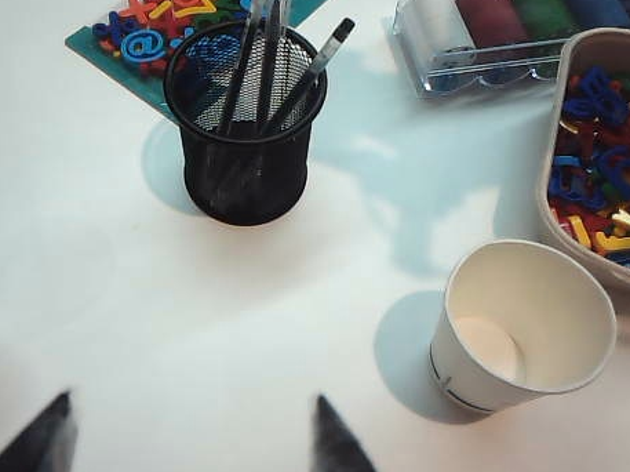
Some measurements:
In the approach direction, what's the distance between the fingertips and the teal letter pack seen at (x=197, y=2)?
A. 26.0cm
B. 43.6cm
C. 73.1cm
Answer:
B
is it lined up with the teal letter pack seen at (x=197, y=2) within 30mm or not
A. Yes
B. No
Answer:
B
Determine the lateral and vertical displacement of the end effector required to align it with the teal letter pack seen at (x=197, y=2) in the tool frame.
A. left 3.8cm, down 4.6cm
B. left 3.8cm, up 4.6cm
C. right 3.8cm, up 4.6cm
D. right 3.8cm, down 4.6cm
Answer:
A
